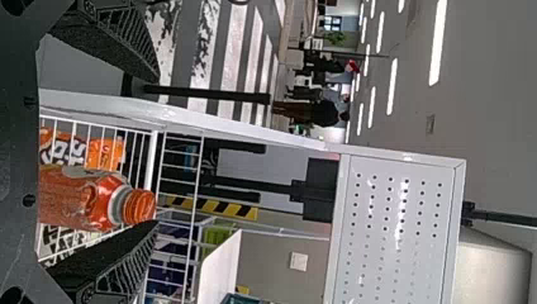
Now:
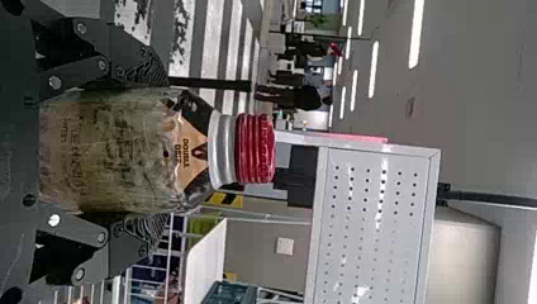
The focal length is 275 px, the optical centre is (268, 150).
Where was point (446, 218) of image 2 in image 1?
[470, 240]
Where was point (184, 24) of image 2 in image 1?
[206, 40]
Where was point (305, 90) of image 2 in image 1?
[323, 105]
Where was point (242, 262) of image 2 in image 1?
[255, 276]
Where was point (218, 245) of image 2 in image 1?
[231, 256]
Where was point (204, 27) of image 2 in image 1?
[226, 42]
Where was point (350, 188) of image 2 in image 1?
[371, 196]
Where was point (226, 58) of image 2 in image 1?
[245, 72]
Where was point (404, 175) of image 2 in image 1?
[428, 185]
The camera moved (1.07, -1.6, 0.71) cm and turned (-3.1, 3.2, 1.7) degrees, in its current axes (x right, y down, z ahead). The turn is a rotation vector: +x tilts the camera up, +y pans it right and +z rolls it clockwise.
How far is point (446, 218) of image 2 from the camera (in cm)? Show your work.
Match in image 1: (470, 240)
Lens distortion: small
Corrected for the turn = (470, 240) rotated by (3.1, -3.2, -1.7) degrees = (447, 215)
Parallax in y = 215 − 218 = -3 px, too small to triangulate
Estimated depth ≈ 204.3 cm
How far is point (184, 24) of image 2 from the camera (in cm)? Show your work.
Match in image 1: (206, 40)
Lens distortion: small
Corrected for the turn = (206, 40) rotated by (3.1, -3.2, -1.7) degrees = (184, 23)
Parallax in y = 23 − 24 = -1 px, too small to triangulate
Estimated depth ≈ 257.2 cm
